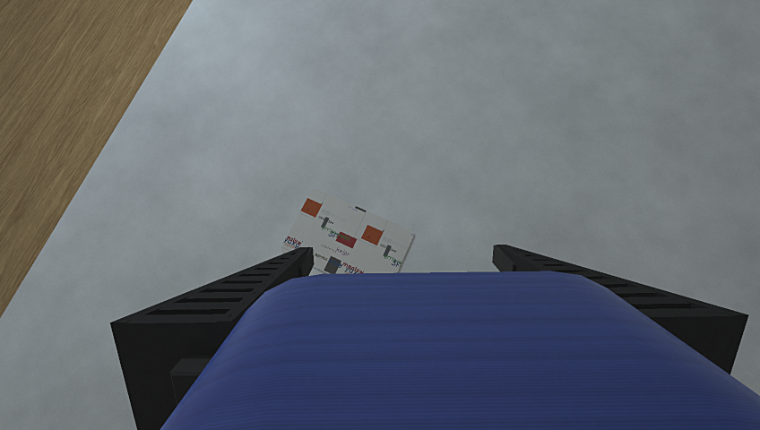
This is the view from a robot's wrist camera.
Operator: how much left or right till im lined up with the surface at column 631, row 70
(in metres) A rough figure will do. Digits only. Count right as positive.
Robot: 0.19
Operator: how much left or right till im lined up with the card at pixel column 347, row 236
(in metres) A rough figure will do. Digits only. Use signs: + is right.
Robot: -0.03
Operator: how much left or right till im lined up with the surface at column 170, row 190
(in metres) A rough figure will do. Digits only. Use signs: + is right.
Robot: -0.18
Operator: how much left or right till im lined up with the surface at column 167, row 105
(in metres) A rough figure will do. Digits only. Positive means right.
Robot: -0.19
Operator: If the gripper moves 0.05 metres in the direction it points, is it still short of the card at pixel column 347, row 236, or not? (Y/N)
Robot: Y
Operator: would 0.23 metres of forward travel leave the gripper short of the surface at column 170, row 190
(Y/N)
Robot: N
